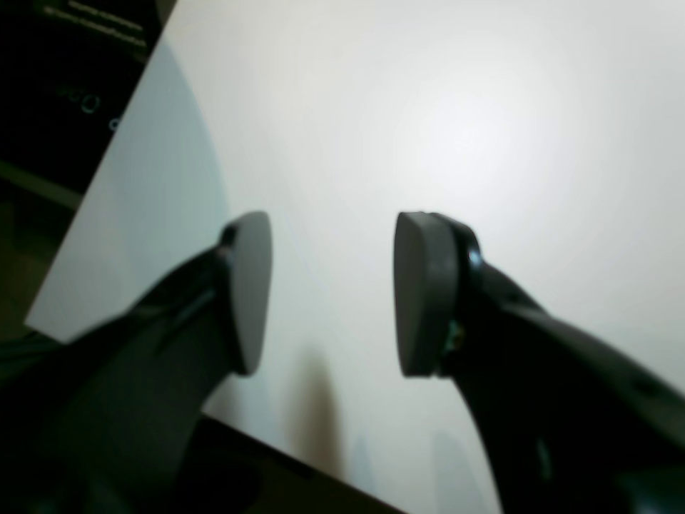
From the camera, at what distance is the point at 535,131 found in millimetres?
218

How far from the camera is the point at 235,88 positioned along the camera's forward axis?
245 millimetres

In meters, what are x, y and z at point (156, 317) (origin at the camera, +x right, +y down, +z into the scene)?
(-0.035, 0.011, 0.072)

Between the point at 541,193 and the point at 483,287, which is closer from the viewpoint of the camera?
the point at 483,287

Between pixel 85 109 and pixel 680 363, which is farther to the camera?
pixel 85 109

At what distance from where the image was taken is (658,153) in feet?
0.68

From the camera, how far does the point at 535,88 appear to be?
222 millimetres

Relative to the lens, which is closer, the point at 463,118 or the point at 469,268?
the point at 469,268

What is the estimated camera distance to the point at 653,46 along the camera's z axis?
0.22m

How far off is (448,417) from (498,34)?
0.721ft

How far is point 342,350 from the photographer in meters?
0.21

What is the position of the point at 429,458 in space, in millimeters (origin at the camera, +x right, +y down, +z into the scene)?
(45, 105, 200)

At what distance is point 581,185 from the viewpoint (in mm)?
211

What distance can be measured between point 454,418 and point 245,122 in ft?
0.69

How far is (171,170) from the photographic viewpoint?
24.0 cm

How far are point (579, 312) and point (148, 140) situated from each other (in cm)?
27.1

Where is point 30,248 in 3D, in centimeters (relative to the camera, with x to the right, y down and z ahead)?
(-84.2, -2.4, 102.5)

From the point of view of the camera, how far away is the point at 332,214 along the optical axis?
0.23 metres

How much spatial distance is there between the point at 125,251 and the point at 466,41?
24.1cm

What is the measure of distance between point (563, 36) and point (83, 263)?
1.036 ft

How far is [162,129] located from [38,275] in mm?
1042

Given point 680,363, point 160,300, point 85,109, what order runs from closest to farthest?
1. point 160,300
2. point 680,363
3. point 85,109

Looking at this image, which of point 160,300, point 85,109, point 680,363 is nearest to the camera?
point 160,300
